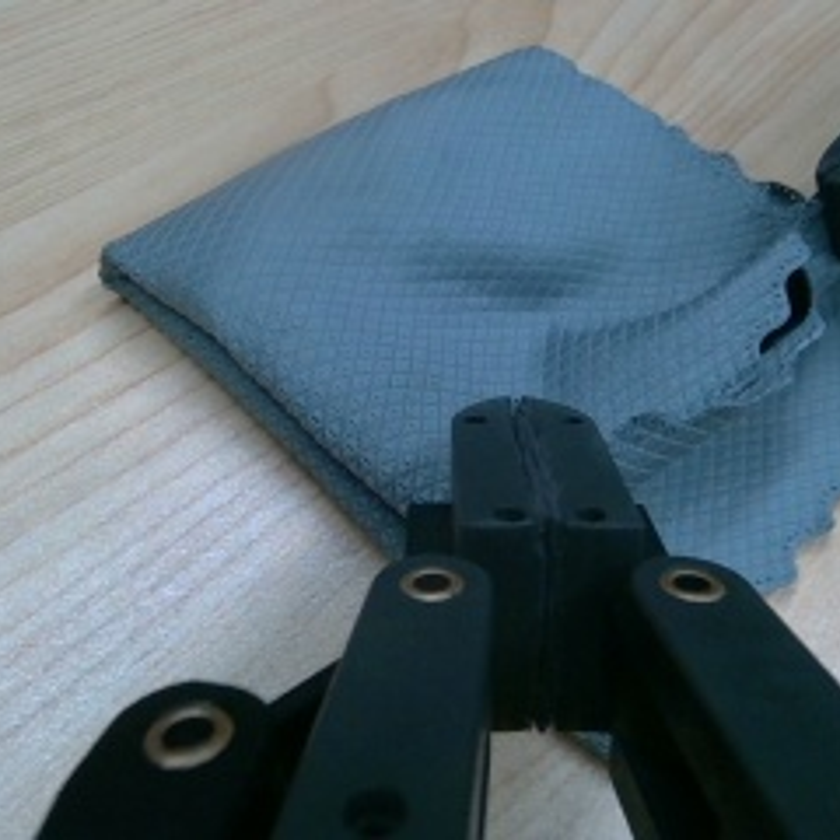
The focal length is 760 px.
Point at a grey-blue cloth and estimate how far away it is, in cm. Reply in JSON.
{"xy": [498, 243], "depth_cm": 13.7}
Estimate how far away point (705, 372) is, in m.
0.120
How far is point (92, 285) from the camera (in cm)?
14.5
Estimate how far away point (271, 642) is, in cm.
11.3
